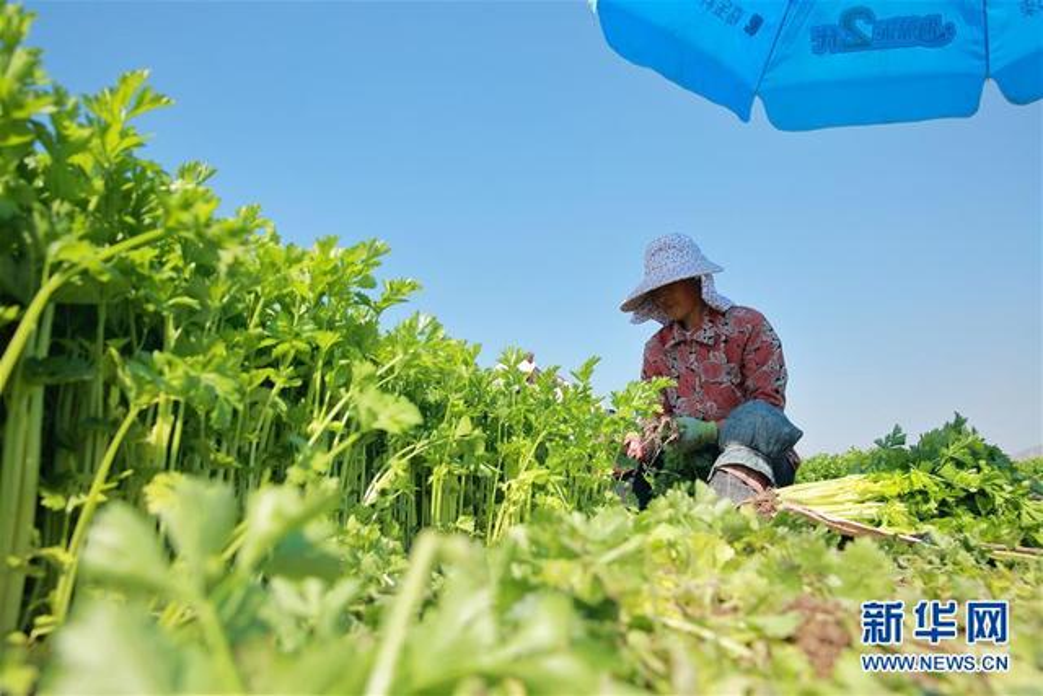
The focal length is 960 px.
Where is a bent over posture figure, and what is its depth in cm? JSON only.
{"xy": [708, 382], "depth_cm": 345.1}
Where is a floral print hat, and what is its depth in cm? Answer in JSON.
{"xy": [668, 271], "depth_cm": 338.7}
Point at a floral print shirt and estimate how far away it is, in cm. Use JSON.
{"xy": [717, 364], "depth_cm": 343.7}
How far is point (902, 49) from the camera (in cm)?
321.2
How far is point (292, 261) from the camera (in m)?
1.796
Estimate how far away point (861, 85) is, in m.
3.272
